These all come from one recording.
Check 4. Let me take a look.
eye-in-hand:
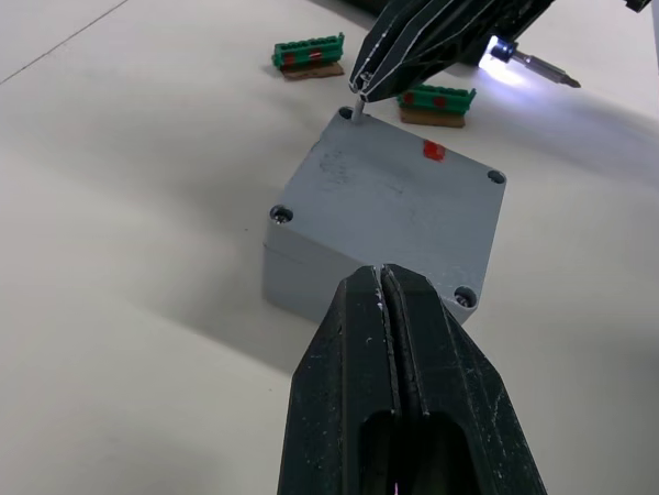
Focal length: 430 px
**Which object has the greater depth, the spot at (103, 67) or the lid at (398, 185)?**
The spot at (103, 67)

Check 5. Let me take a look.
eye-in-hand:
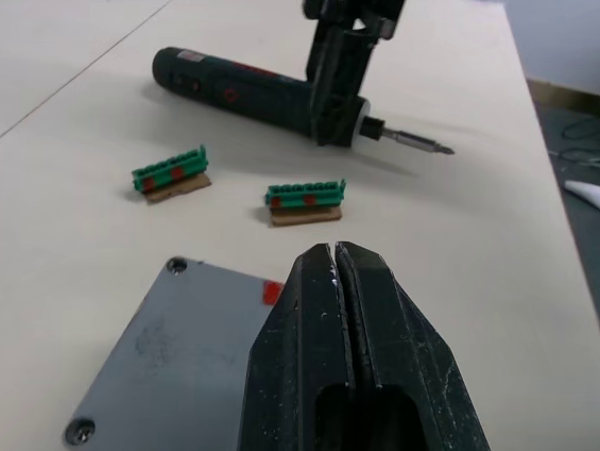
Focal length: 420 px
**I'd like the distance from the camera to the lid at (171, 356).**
12.7 cm

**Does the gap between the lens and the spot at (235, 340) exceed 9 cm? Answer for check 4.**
Yes

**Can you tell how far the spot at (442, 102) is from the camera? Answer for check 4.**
25.6 cm

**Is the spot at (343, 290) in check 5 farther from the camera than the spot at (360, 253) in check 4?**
No

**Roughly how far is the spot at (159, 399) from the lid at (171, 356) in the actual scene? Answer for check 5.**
1.3 cm

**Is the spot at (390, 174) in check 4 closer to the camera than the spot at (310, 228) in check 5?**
Yes

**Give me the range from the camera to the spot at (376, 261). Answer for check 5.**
7.8 cm

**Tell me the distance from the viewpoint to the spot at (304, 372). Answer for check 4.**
6.4 cm

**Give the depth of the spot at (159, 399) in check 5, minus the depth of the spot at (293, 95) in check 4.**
-13.6 cm

